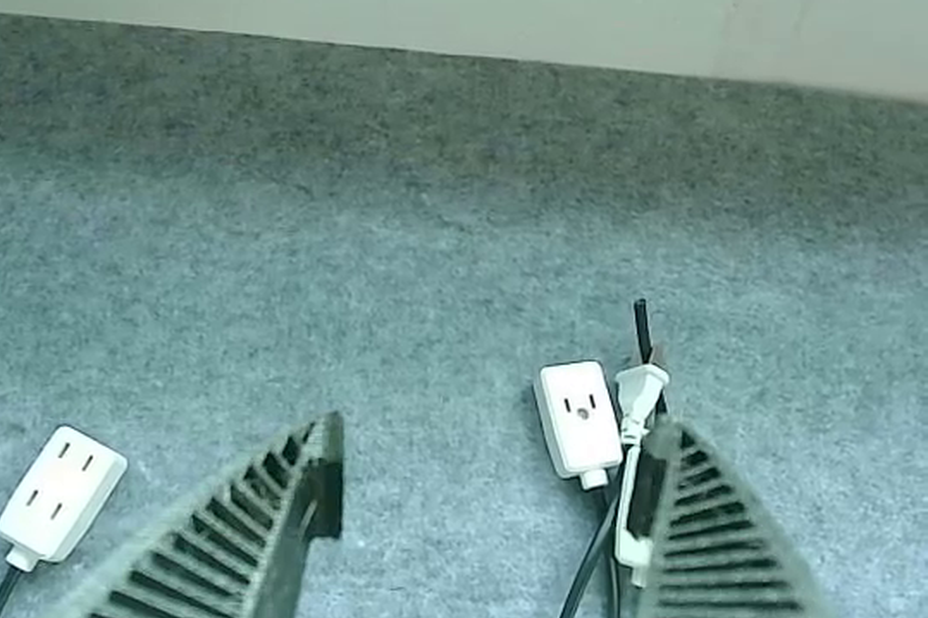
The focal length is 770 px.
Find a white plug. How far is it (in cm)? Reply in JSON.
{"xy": [574, 398], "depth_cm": 35.4}
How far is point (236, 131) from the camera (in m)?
0.424
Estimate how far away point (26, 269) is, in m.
0.379
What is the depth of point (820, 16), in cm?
42.9
